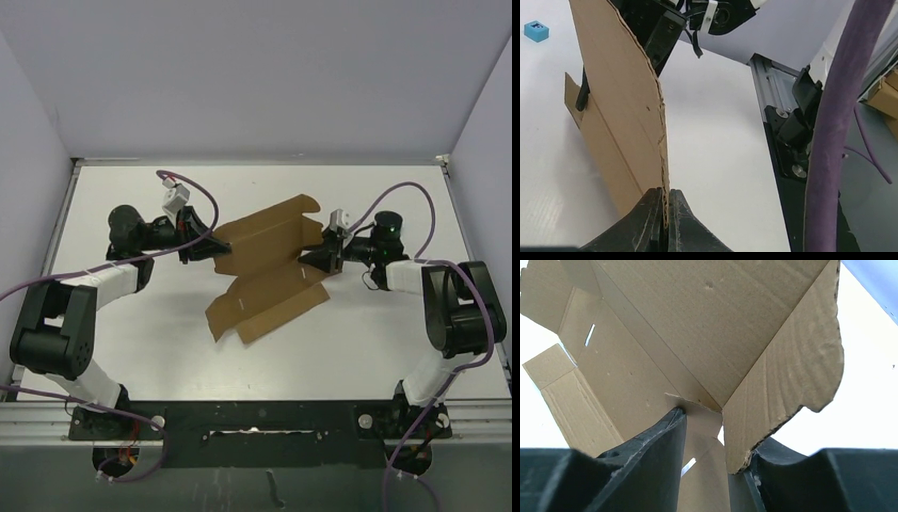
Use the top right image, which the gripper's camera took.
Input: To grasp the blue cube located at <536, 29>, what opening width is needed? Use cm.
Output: approximately 4.0 centimeters
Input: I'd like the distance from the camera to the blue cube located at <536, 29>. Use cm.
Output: approximately 52.6 centimeters
